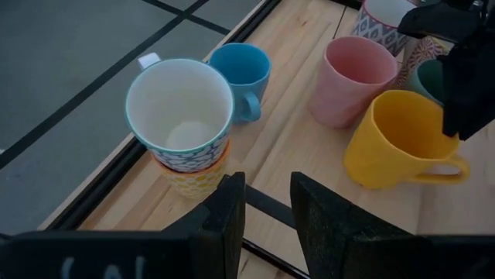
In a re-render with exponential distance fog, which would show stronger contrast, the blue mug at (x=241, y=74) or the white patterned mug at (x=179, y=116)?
the white patterned mug
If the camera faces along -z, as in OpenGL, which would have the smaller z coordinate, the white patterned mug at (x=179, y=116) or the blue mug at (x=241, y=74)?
the blue mug
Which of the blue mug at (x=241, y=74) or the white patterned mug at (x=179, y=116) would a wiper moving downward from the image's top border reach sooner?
the blue mug
